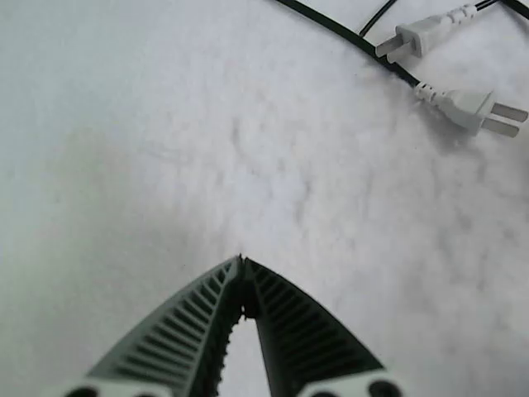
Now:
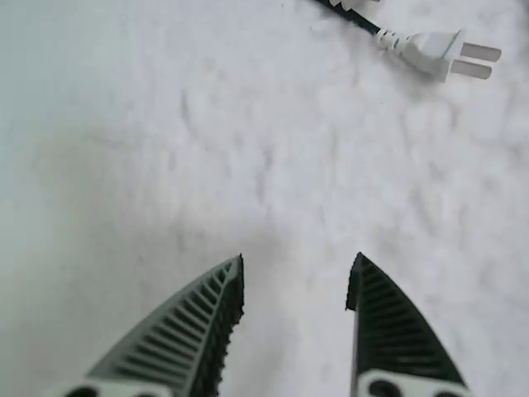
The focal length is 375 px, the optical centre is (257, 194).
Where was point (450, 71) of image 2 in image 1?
[481, 127]
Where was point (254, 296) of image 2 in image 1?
hidden
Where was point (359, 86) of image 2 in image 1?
[396, 131]
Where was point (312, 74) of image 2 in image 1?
[355, 115]
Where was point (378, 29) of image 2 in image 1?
[417, 82]
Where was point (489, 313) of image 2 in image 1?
[500, 351]
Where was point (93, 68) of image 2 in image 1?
[156, 88]
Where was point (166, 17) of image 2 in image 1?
[227, 51]
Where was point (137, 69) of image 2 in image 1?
[196, 94]
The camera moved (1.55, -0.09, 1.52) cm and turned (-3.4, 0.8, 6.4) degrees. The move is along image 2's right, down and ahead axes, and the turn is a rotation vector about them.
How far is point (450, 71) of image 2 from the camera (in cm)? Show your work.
Same point in image 1: (481, 127)
Lens distortion: small
Without the rotation = (481, 127) rotated by (3.4, -0.8, -6.4) degrees = (467, 80)
Parallax in x = 467 − 450 = 17 px
Pixels from centre = 467 − 257 = 210 px
Depth = (focal length × move right − pixels from centre × move ahead) / parallax = (375 × 1.55 − 210 × 1.52) / 17 = (581.25 − 319.2) / 17 = 262.05 / 17 = 15.4 cm
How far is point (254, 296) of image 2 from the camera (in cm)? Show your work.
Same point in image 1: hidden, so can't triangulate
Depth by eye ≈ 15.4 cm
